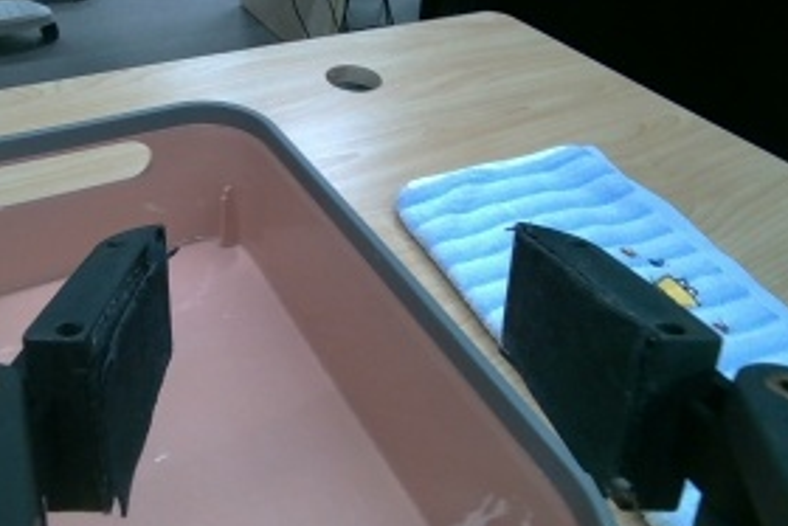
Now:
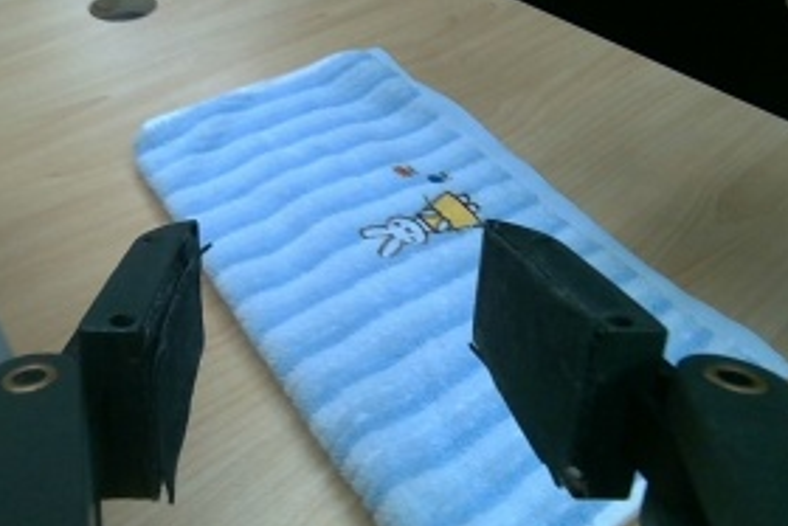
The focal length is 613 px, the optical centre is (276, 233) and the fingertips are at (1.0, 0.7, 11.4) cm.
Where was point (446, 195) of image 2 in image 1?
[667, 277]
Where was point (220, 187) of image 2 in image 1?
[476, 243]
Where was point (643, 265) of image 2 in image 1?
out of view
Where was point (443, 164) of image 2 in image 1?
[660, 252]
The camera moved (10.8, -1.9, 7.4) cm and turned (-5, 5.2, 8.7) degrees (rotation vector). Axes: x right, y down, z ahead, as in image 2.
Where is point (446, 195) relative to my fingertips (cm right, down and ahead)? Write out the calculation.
Same point in image 1: (667, 277)
Lens distortion: small
Without the rotation = (667, 277) rotated by (5, -5.2, -8.7) degrees = (592, 170)
Shift in x = 592 − 446 = 146 px
Pixels from centre = 592 − 276 = 316 px
Depth = (focal length × move right − pixels from centre × move ahead) ÷ shift = (613 × 10.8 − 316 × 7.4) ÷ 146 = (6620.4 − 2338.4) ÷ 146 = 4282 ÷ 146 = 29.3 cm
Right of the camera = (x − centre x) × depth ÷ focal length = (446 − 276) × 29.3 ÷ 613 = 8.1 cm
Down from the camera = (y − centre y) × depth ÷ focal length = (195 − 233) × 29.3 ÷ 613 = -1.8 cm
From the fingertips = (right, down, depth) − fingertips = (8.1, -1.8, 29.3) − (1.0, 0.7, 11.4) = (7.1, -2.5, 17.9) cm
Is that point where the fingertips would close? no
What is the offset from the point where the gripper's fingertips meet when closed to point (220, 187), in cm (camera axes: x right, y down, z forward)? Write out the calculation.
Same point in image 1: (476, 243)
Lens distortion: small
Without the rotation = (476, 243) rotated by (5, -5.2, -8.7) degrees = (412, 164)
Shift in x = 412 − 220 = 192 px
Pixels from centre = 412 − 276 = 136 px
Depth = (focal length × move right − pixels from centre × move ahead) ÷ shift = (613 × 10.8 − 136 × 7.4) ÷ 192 = (6620.4 − 1006.4) ÷ 192 = 5614 ÷ 192 = 29.2 cm
Right of the camera = (x − centre x) × depth ÷ focal length = (220 − 276) × 29.2 ÷ 613 = -2.7 cm
Down from the camera = (y − centre y) × depth ÷ focal length = (187 − 233) × 29.2 ÷ 613 = -2.2 cm
From the fingertips = (right, down, depth) − fingertips = (-2.7, -2.2, 29.2) − (1.0, 0.7, 11.4) = (-3.7, -2.9, 17.8) cm
Is that point where the fingertips would close? no
